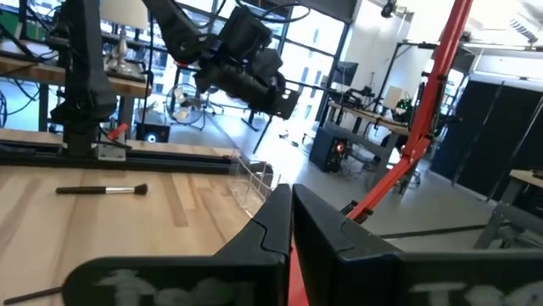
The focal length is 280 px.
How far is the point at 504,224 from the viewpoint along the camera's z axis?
7.496 feet

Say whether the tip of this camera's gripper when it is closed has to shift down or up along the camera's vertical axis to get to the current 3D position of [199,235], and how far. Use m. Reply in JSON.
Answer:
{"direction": "down", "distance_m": 0.117}

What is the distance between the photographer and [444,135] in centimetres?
464.4

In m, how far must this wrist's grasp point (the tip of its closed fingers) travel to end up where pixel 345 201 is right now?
2.854

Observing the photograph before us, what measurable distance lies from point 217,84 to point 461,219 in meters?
3.630

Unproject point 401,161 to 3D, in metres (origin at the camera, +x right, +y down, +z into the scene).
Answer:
(0.192, 0.016, 0.400)

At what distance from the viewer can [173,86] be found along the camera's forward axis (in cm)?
375.6

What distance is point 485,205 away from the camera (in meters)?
3.928

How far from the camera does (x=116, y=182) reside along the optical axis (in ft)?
1.709

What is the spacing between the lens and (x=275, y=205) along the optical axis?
8.5 cm

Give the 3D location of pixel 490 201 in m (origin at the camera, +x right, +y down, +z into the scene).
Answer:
(3.251, 0.758, 4.018)

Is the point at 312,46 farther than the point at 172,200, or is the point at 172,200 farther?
the point at 312,46

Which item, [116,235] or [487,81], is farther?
[487,81]

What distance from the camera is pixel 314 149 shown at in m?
3.680

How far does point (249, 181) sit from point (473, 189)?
484.7 cm

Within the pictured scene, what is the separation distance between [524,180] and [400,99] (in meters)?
1.396

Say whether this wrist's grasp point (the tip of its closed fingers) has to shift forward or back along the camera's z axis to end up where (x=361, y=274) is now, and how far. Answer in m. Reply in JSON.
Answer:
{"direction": "back", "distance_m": 0.063}

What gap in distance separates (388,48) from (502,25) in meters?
1.631

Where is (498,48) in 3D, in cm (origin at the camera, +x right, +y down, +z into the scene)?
(357.8, -158.1, 427.3)

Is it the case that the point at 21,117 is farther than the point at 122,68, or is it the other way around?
the point at 21,117

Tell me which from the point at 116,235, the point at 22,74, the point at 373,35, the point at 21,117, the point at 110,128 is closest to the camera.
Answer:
the point at 116,235

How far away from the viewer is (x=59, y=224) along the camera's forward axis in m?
0.380

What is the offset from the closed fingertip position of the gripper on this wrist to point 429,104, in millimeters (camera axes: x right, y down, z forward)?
(202, -79, 256)

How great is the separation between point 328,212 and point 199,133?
3.584 meters

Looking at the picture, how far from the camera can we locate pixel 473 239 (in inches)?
107.06

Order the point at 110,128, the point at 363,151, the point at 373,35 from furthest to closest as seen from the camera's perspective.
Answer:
the point at 373,35 > the point at 363,151 > the point at 110,128

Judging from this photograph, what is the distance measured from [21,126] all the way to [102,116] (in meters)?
2.093
